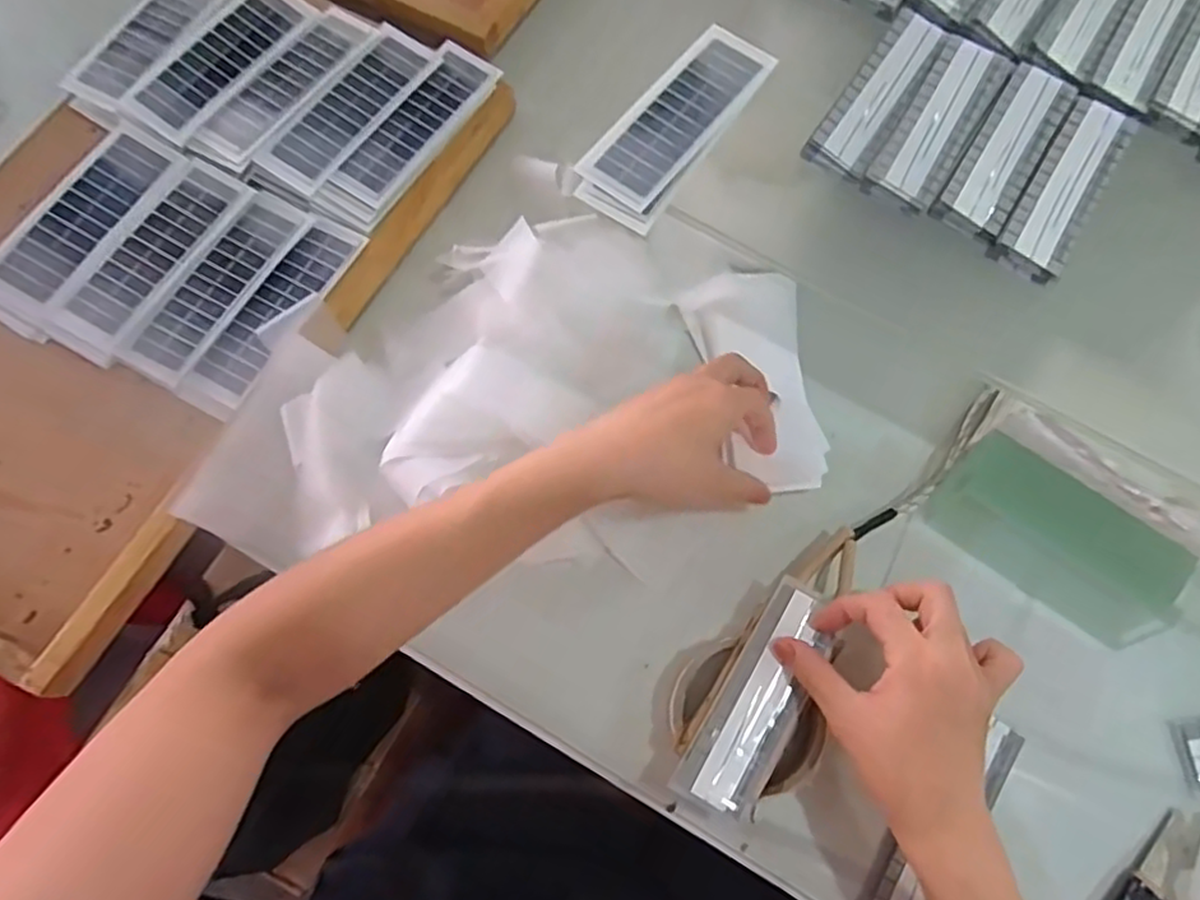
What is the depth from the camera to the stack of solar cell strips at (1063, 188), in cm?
43.4
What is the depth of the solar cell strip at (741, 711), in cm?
40.7
